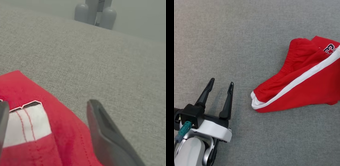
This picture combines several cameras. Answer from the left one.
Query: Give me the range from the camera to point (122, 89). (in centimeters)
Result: 24.7
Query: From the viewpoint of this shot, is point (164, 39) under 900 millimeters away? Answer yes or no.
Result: yes
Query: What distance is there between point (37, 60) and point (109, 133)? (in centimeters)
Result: 18.3
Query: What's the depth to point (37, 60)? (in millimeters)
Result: 248
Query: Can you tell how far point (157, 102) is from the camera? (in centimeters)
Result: 24.5
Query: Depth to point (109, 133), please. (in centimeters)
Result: 8.6
